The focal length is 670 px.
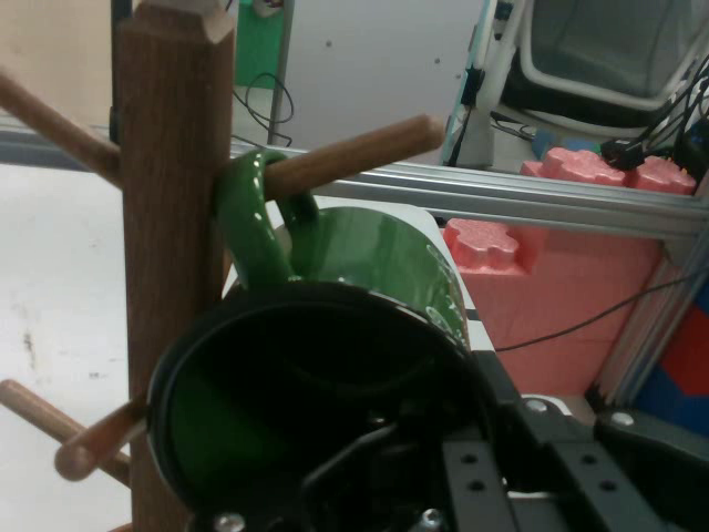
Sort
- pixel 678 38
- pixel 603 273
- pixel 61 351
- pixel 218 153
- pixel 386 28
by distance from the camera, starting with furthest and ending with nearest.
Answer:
pixel 678 38
pixel 603 273
pixel 386 28
pixel 61 351
pixel 218 153

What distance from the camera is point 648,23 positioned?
1.47 metres

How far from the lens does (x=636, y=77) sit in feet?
4.98

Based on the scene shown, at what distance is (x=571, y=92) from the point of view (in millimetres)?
1548

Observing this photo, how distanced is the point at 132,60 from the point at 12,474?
1.155 ft

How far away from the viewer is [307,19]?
1042 mm

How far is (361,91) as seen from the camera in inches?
44.05

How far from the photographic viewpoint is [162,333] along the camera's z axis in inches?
7.02

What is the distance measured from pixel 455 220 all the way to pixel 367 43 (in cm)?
35.7

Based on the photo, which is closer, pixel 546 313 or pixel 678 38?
pixel 546 313

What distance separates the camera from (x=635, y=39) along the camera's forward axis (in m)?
1.49

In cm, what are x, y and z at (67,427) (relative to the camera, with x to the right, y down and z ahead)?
(-9.8, 5.5, 23.0)

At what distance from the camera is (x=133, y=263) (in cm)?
17.1

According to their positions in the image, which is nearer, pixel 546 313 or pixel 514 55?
pixel 546 313

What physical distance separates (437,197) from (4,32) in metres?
0.62

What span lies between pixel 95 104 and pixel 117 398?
0.61 m

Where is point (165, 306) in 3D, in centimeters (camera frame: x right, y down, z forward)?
(-4.9, 1.1, 17.4)

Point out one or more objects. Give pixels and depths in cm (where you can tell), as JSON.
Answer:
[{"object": "peg", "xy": [355, 149], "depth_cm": 16.7}, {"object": "handle", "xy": [256, 226]}]
